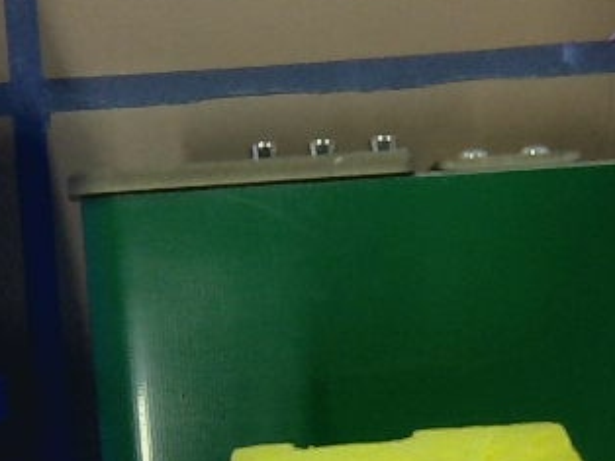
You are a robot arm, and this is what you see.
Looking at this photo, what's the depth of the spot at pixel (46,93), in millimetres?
287

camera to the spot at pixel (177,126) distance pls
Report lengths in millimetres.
284

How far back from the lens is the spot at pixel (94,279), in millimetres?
214

